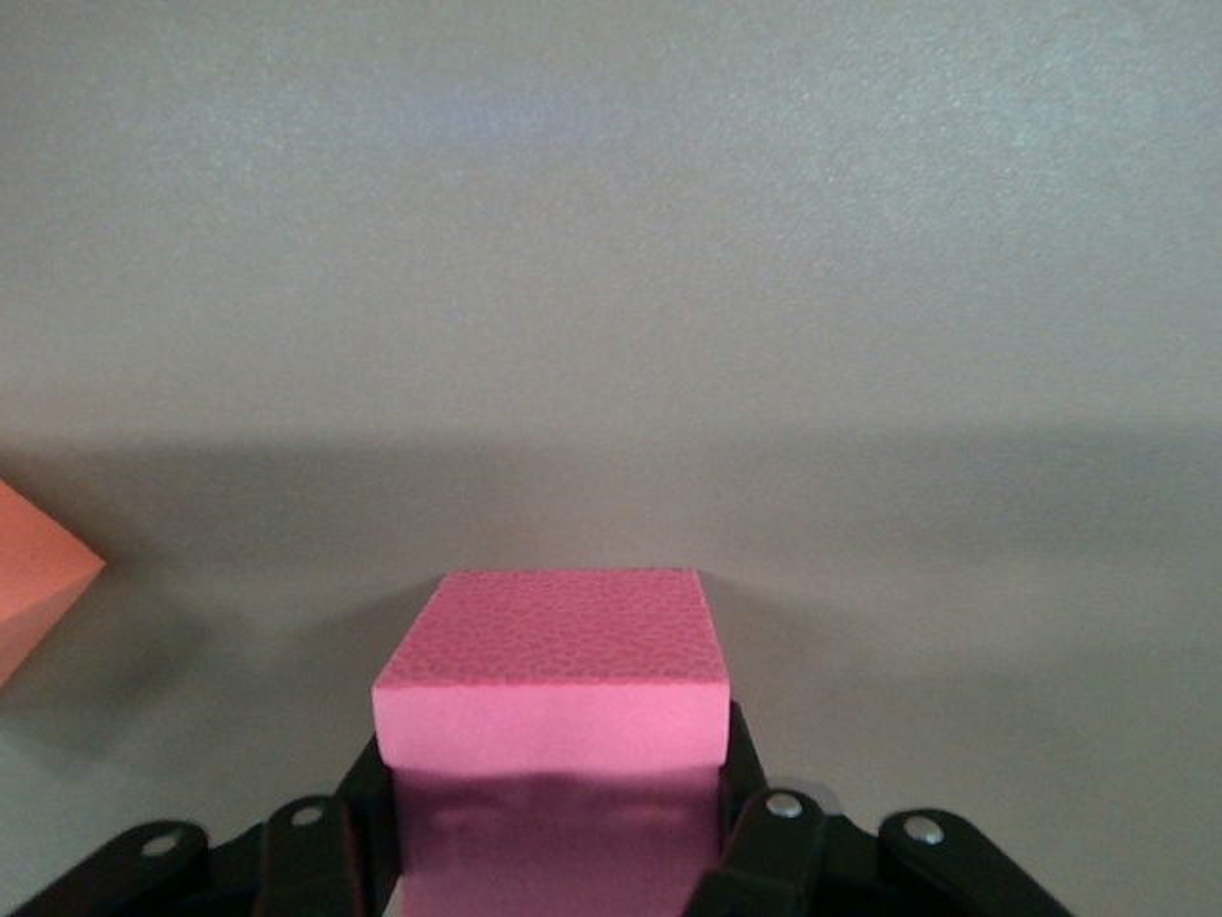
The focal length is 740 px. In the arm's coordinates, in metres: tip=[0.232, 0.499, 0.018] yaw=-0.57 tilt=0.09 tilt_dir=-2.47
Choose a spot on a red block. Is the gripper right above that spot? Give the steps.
Red block: pixel (554, 709)
Going straight down, the gripper lands at: (566, 730)
Gap right in the picture ≈ 0.001 m
Gap up in the picture ≈ 0.026 m
Picture right, in the arm's axes = (cos(yaw), sin(yaw)) = (cos(-0.57), sin(-0.57)) = (0.842, -0.540)
Picture up, in the arm's axes = (-sin(yaw), cos(yaw)) = (0.540, 0.842)
Move = gap right × picture right + gap up × picture up = 0.001 × (0.842, -0.540) + 0.026 × (0.540, 0.842) = (0.015, 0.021) m
Goal = tip + move = (0.232, 0.499) + (0.015, 0.021) = (0.247, 0.520) m
Distance to move = √(0.015² + 0.021²) = 0.026 m
Lined up (within 0.02 m)? 0.026 ≥ 0.02, so no
